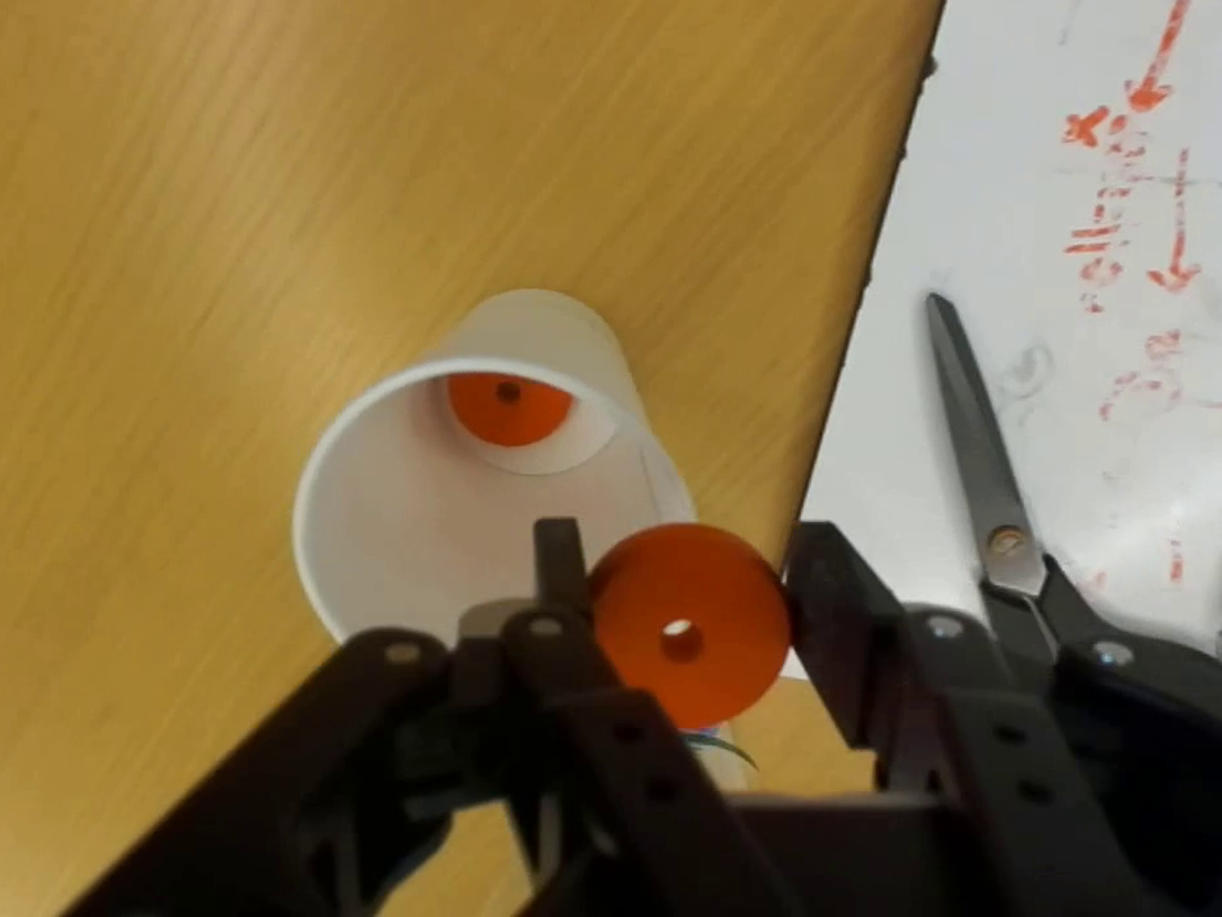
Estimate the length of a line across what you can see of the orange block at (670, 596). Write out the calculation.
Physical size ≈ 3.6 cm
Opposite edges: (617, 543), (765, 691)
Apparent size = √((765 - 617)² + (691 - 543)²) = 209 px
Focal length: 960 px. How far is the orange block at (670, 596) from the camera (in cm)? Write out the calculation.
Distance = focal length × physical size / apparent size = 960 × 3.6 / 209 = 16.5 cm
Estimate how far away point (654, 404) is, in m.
0.301
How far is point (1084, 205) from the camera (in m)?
0.258
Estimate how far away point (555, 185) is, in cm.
27.6
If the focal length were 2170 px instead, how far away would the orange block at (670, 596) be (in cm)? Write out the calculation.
Distance = focal length × physical size / apparent size = 2170 × 3.6 / 209 = 37.4 cm
